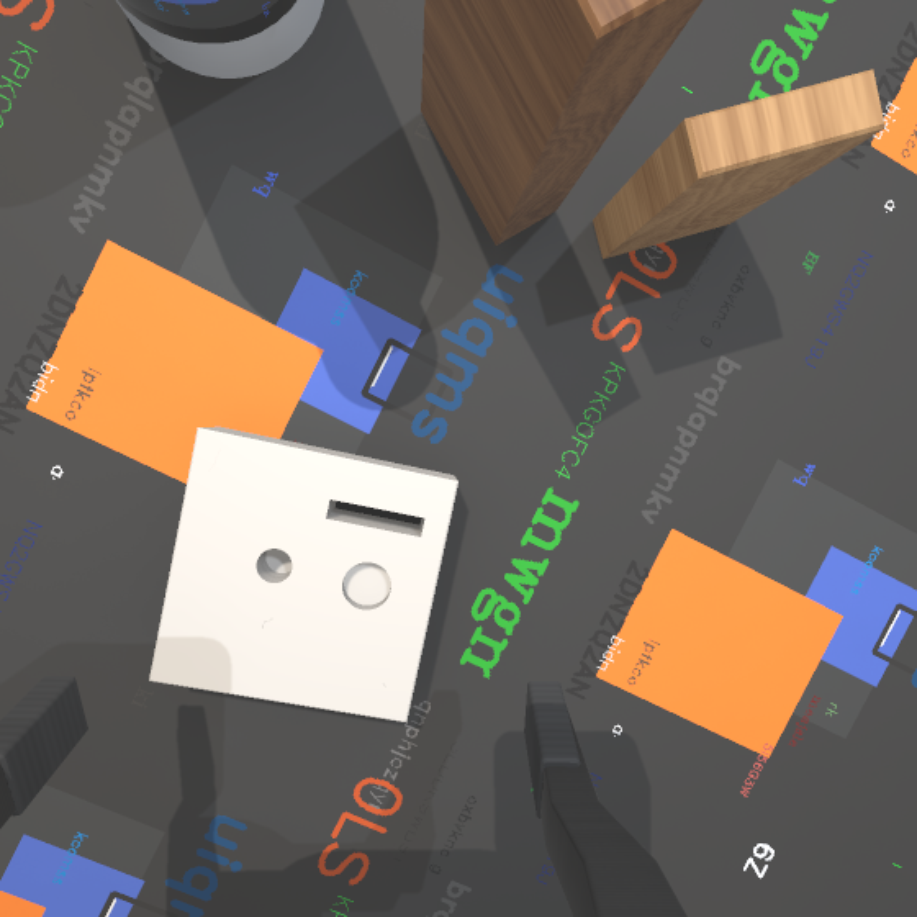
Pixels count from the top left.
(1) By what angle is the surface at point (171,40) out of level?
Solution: 89°.
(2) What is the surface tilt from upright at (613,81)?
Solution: 0°.
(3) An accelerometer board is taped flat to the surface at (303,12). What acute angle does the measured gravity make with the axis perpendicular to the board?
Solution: 90°.
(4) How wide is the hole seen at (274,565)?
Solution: 0.010 metres.
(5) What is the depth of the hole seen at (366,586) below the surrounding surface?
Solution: 0.004 metres.
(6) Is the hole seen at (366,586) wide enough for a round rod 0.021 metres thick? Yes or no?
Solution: No.
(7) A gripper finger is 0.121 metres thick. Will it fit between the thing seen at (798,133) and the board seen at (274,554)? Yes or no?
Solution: No.
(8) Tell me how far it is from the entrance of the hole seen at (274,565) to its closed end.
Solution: 0.010 metres.
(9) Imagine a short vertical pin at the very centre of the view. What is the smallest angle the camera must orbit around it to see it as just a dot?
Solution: 6°.
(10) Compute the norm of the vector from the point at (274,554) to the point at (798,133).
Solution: 0.163 metres.
